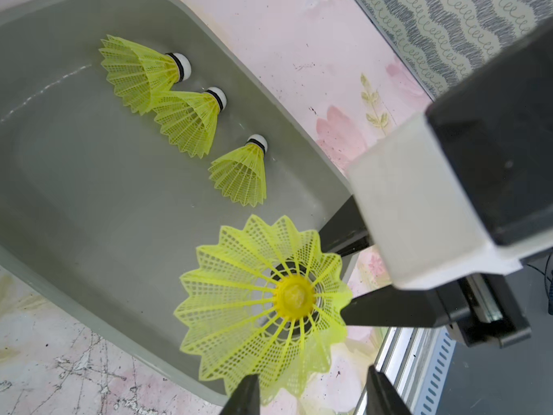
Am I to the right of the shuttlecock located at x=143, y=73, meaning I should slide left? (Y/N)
Y
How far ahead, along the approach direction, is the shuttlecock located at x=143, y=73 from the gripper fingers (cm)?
around 24.0 centimeters
